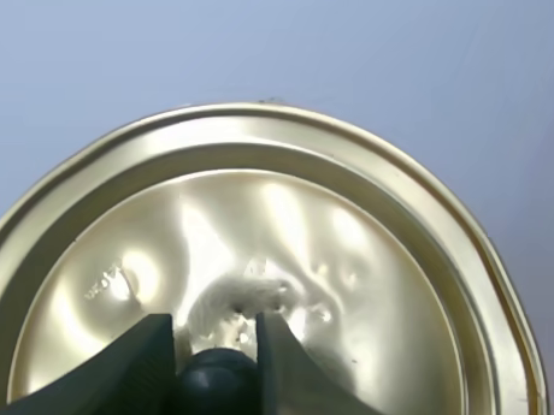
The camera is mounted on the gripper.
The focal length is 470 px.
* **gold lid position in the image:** (376, 290)
